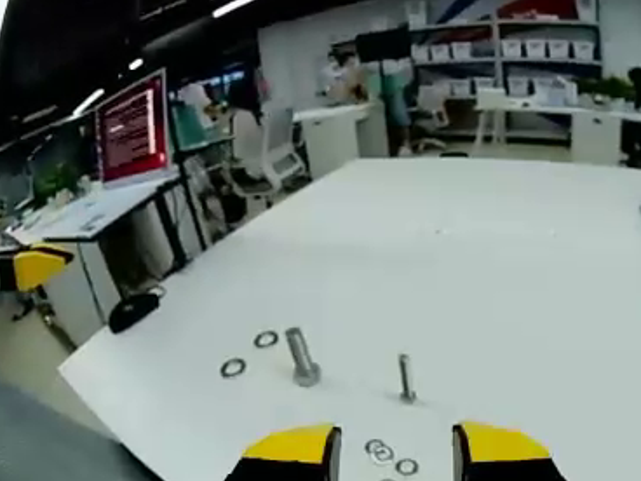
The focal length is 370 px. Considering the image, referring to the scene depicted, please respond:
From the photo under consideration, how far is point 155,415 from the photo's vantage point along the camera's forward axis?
376 mm

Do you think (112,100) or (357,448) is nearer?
(357,448)

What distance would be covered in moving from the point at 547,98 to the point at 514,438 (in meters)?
3.449

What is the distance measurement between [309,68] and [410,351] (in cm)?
662.3

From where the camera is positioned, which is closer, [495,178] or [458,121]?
[495,178]

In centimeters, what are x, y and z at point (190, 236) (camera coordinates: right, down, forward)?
(-90.4, -4.0, 245.6)

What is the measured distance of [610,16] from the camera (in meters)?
3.185

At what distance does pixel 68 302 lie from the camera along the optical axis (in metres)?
1.801

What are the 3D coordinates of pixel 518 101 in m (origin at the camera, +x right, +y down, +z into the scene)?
(1.627, -1.222, 2.661)

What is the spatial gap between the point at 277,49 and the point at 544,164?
650.1 centimetres

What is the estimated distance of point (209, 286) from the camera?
654mm

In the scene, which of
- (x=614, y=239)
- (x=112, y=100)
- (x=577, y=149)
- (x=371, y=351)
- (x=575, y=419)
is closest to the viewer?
(x=575, y=419)

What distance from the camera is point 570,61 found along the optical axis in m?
3.846

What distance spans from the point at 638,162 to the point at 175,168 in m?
3.917

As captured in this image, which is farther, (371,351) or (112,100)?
(112,100)

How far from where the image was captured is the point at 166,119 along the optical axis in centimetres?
73.9

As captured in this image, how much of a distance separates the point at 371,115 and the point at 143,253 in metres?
2.979

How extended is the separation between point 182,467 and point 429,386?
0.271 m

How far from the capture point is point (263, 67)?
21.188 ft

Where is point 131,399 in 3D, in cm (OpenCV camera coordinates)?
(-25.8, 20.0, 40.9)

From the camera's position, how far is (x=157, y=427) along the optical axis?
357 mm

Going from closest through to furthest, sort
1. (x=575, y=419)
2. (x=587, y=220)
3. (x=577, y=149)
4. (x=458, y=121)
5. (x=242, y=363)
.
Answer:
(x=575, y=419), (x=242, y=363), (x=587, y=220), (x=577, y=149), (x=458, y=121)

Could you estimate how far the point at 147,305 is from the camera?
0.615 metres
